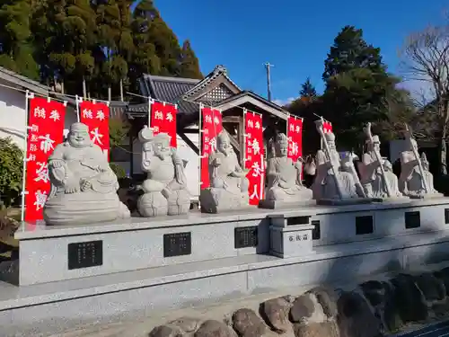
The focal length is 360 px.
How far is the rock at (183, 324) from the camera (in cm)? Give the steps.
Endpoints: (169, 322), (199, 326)
Real size ~ 37.5 cm
Size in the image = sqrt((199 - 169)**2 + (326 - 322)**2) = 30 px
Depth = focal length * real size / size in the image = 360 * 37.5 / 30 = 450.0 cm
